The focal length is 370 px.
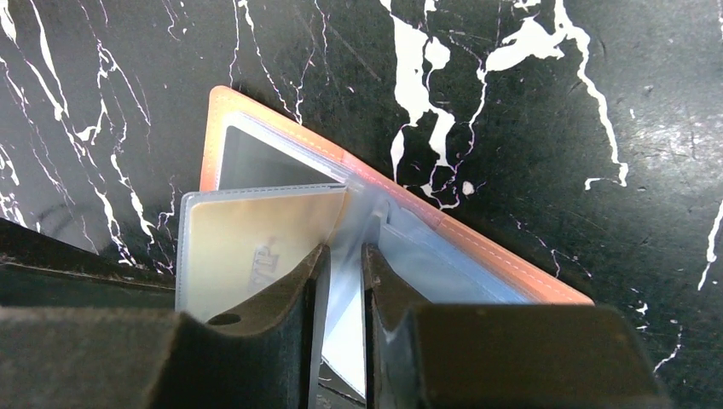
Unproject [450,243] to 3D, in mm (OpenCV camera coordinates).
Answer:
(31, 12, 132)

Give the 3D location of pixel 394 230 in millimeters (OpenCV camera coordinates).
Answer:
(12, 8, 139)

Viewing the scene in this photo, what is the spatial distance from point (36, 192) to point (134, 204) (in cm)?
11.6

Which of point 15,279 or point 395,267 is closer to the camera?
point 15,279

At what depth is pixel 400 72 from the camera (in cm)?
11.5

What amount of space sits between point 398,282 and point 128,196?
18.9cm

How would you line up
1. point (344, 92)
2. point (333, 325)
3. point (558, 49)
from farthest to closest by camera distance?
point (333, 325) > point (344, 92) > point (558, 49)

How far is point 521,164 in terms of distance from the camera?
0.112 meters

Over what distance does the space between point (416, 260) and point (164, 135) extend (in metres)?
0.133

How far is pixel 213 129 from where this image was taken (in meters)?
0.153

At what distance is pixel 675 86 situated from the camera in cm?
8.8

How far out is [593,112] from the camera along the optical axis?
0.098 meters

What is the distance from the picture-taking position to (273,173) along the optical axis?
150mm

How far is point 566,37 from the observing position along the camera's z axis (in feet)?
0.305

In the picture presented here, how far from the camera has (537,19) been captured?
9.4 cm

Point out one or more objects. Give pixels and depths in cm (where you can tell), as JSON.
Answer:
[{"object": "yellow-tan credit card", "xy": [248, 247]}, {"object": "grey card", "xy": [257, 157], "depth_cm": 15.0}]

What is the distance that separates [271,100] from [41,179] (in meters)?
0.222

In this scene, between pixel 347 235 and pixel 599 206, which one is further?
pixel 347 235
